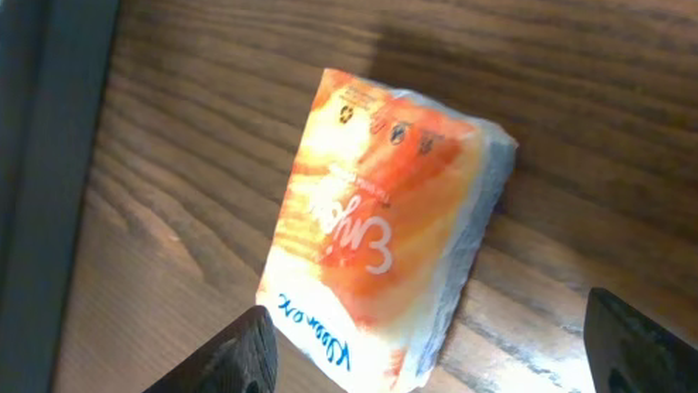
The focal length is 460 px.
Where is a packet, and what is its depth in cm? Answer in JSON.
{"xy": [404, 164], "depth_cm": 10.4}
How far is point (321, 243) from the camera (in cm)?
11.4
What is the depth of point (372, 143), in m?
0.11
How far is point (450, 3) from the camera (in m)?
0.13
